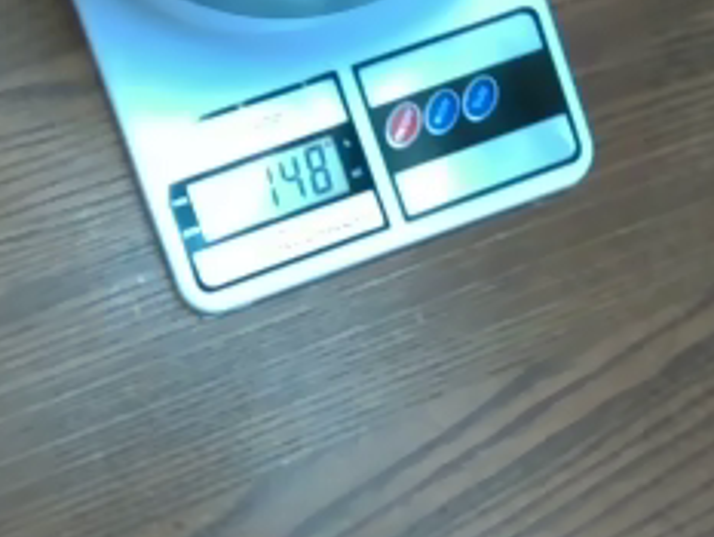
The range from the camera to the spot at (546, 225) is 37 centimeters.
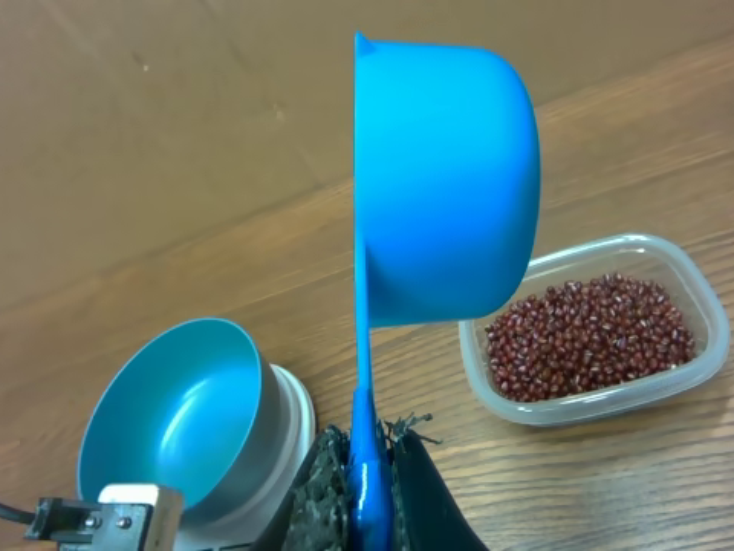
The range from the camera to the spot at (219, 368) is 45 centimeters.
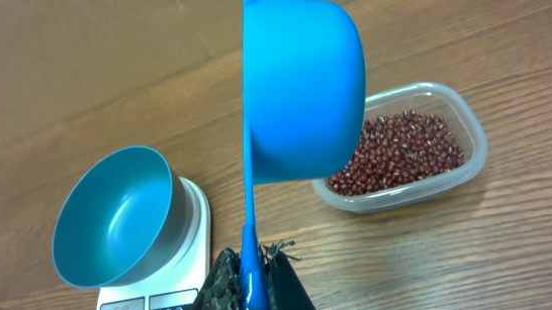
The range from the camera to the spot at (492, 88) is 39 centimeters.
